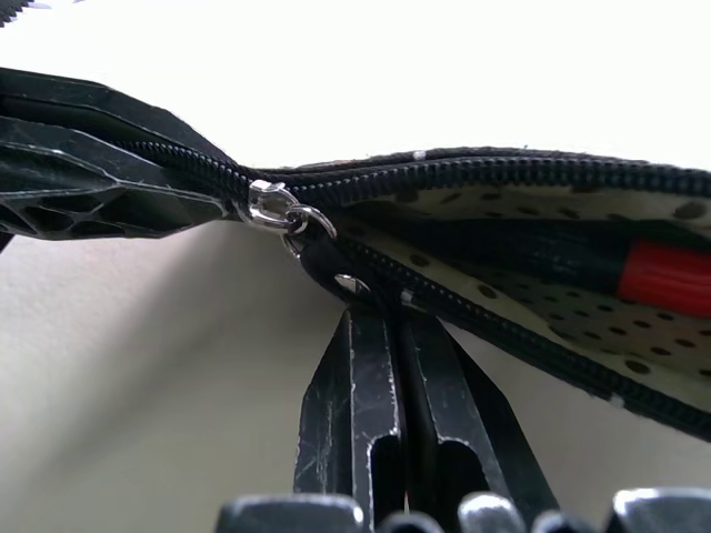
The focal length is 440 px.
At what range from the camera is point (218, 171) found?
0.236ft

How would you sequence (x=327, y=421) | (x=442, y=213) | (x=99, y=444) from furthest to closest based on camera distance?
(x=99, y=444) → (x=442, y=213) → (x=327, y=421)

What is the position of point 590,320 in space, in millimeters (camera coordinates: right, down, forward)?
(43, 10, 78)

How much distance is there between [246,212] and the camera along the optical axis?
7.5 centimetres

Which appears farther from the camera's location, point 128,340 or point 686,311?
point 128,340

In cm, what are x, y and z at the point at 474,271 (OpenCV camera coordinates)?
(2.5, 0.1, 8.6)

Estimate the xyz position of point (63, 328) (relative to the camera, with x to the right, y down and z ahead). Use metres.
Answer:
(-0.095, 0.021, 0.144)

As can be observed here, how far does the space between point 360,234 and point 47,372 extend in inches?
4.66

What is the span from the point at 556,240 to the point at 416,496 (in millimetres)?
50

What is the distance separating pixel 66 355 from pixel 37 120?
8.8cm

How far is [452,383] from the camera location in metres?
0.065

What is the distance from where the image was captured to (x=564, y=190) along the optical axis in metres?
0.066

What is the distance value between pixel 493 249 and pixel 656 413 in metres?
0.037

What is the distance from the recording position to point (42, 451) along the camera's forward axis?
122mm

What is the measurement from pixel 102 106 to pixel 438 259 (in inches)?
2.54

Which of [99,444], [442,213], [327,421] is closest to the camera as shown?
[327,421]

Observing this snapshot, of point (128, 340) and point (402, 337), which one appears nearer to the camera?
point (402, 337)

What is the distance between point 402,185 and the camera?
70 mm

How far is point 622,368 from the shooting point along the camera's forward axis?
7.1cm

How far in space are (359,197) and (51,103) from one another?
5.7 centimetres

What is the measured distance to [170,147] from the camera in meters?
0.073

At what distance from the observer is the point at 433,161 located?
7.0cm
